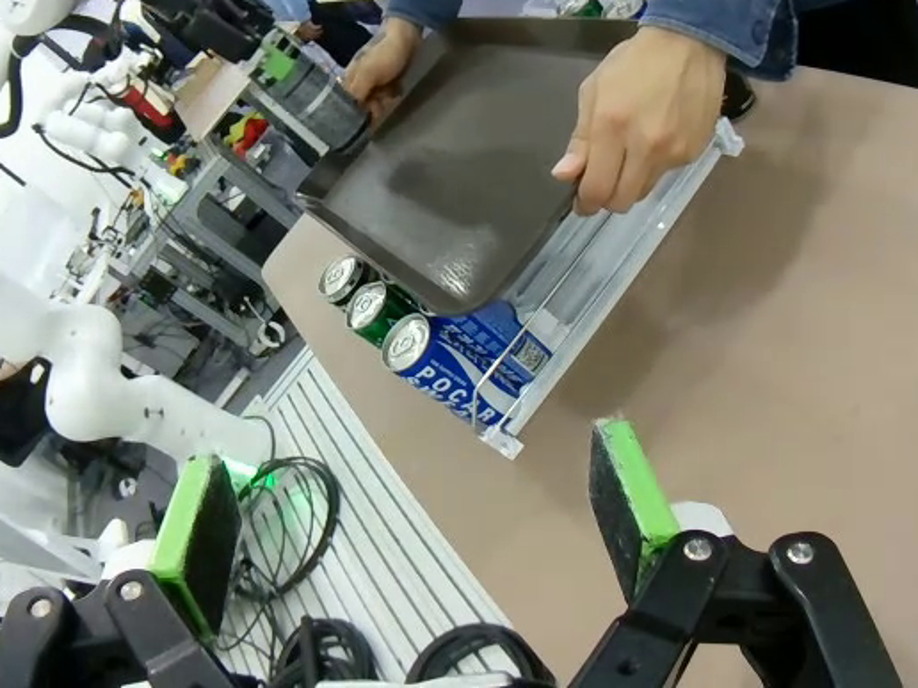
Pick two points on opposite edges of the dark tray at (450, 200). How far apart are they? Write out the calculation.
Real span ~ 29.2 cm
Edges: (378, 268), (578, 20)
Apparent span = sqrt((578 - 378)**2 + (268 - 20)**2) = 319 px
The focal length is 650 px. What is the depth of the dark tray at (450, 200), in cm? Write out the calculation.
Depth = focal length * real span / apparent span = 650 * 29.2 / 319 = 59.5 cm
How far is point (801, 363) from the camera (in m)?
0.440
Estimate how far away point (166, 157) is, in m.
2.704
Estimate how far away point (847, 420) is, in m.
0.392
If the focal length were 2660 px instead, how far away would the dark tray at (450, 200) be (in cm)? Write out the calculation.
Depth = focal length * real span / apparent span = 2660 * 29.2 / 319 = 243.5 cm
